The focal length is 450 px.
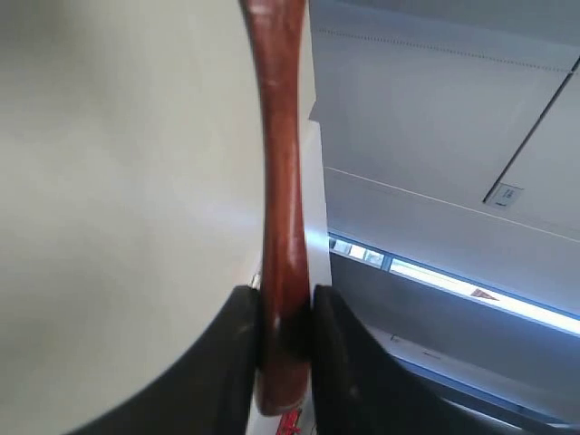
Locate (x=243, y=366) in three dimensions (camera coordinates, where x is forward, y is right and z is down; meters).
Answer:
(0.082, -0.008, 0.031)

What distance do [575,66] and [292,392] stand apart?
40.00 inches

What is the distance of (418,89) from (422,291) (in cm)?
152.6

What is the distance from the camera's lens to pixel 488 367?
2.991 m

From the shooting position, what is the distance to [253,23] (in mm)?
95

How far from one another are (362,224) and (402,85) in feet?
2.978

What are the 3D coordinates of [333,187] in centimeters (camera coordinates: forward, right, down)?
(169.3, 16.8, -4.5)

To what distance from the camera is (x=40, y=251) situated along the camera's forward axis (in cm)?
21.1

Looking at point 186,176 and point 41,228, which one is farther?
point 186,176

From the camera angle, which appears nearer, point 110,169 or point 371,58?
point 110,169

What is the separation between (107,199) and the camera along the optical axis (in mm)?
247

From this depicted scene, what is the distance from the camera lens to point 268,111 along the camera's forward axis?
0.101 m

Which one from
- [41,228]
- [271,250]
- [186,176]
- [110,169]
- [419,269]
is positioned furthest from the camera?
[419,269]

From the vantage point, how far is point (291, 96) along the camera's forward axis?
10.1 centimetres

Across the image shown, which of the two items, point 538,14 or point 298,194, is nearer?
point 298,194

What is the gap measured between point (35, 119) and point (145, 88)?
0.074 meters

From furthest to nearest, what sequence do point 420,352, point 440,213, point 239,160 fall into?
point 420,352 → point 440,213 → point 239,160

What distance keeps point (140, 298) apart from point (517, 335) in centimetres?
253.9

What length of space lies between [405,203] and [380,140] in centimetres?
37.7

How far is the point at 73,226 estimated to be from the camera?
0.747 ft

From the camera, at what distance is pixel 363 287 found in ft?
8.579

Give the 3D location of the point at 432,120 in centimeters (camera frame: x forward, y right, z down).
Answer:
(116.1, 37.2, -20.2)

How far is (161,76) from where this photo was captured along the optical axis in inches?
10.37
